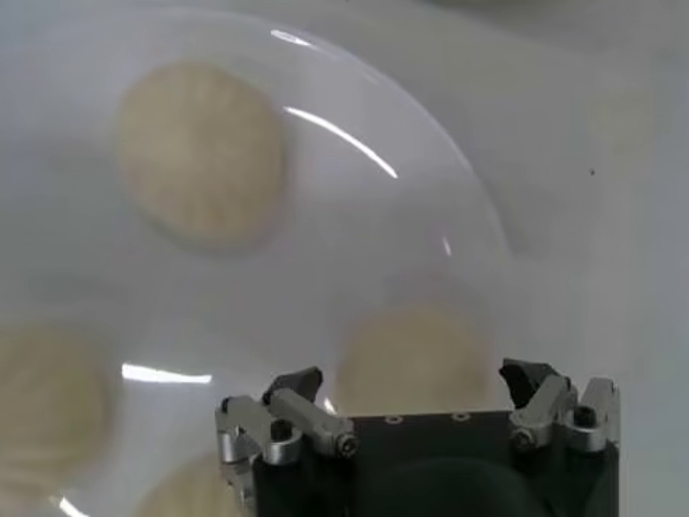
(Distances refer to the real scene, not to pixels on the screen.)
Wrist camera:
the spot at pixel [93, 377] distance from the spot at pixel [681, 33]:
444 millimetres
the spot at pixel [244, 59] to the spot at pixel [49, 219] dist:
124 millimetres
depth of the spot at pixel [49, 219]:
236 millimetres
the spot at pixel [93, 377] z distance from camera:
235 millimetres
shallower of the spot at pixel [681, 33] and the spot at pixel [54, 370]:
the spot at pixel [54, 370]
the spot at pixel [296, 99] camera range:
253 millimetres
